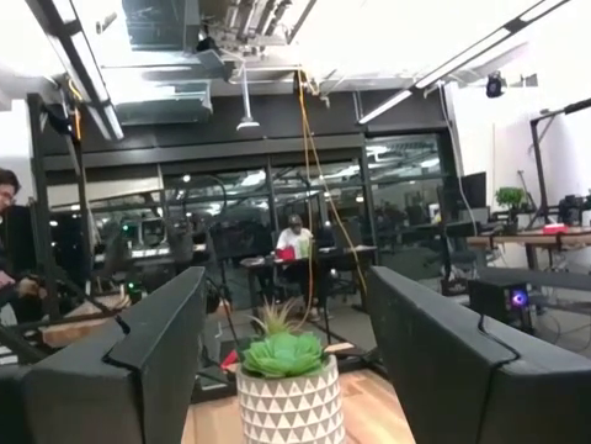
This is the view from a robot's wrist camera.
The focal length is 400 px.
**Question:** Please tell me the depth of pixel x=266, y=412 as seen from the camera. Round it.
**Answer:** 0.5m

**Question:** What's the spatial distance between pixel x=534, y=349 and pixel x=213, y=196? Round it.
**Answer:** 4.9m

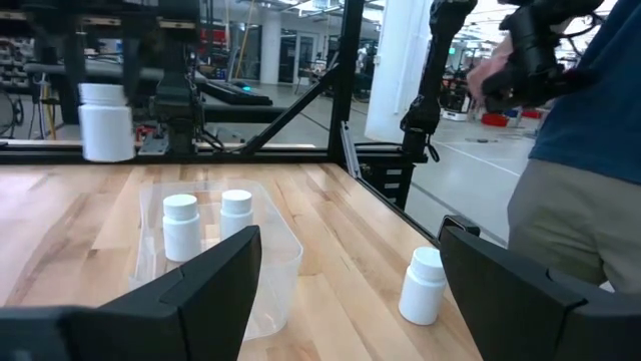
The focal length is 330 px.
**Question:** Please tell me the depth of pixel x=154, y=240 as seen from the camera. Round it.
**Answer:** 0.3m

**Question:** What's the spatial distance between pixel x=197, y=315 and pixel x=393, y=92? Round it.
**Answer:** 3.2m

